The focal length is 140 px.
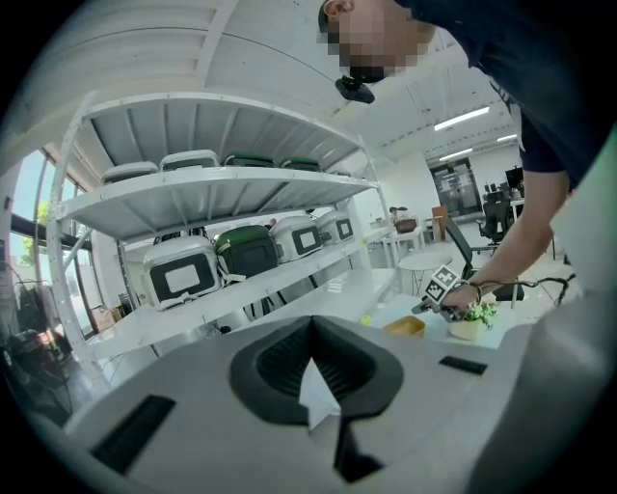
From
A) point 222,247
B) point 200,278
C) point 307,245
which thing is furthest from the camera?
point 307,245

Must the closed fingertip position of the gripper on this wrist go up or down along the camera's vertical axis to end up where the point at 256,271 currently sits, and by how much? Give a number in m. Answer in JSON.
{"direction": "down", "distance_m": 0.073}

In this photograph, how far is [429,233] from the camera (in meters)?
3.512

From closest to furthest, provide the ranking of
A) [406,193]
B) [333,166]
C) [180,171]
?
[180,171] < [333,166] < [406,193]

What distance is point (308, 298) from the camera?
117.1 centimetres

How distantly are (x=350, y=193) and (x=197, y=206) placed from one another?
1181 mm

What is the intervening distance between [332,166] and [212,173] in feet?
4.769

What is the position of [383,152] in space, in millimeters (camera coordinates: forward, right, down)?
(3251, 1980, -2444)

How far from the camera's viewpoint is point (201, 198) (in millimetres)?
553

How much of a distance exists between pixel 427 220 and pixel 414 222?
2.210m

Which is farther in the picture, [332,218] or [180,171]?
[332,218]

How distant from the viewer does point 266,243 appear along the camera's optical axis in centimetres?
72.1

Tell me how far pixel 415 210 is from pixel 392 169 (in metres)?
1.482

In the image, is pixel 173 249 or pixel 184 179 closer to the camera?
pixel 184 179

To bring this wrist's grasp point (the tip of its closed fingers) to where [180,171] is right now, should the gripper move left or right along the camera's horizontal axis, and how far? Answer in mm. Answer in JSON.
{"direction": "left", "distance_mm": 396}

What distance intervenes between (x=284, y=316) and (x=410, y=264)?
44.46 inches

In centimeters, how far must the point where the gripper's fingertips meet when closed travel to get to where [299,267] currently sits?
46.5

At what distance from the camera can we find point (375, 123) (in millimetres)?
2107

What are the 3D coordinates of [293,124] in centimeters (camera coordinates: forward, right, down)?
(75.2, -9.3, -74.5)

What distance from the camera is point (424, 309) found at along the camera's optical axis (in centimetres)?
38.0

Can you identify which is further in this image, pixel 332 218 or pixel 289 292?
pixel 289 292

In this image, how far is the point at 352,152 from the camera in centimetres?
130.0

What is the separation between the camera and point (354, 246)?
0.826 m

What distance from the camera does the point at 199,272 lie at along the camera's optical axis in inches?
18.96

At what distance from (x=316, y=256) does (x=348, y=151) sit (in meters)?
1.168

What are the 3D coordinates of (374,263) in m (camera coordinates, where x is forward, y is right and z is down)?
(3.203, 1.531, 0.445)

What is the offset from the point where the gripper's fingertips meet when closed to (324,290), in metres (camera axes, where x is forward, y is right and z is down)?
(1.155, 0.133, 0.360)
